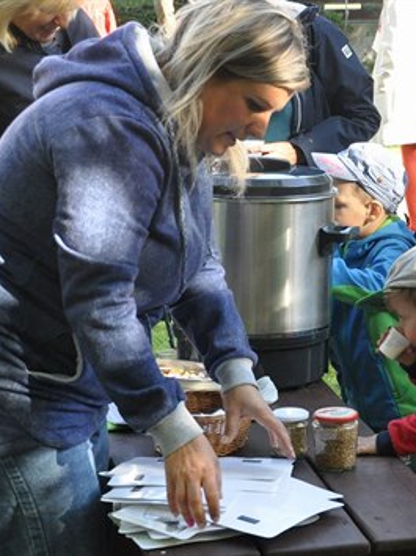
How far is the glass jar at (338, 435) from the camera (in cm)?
279.1
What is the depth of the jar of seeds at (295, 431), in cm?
285.2
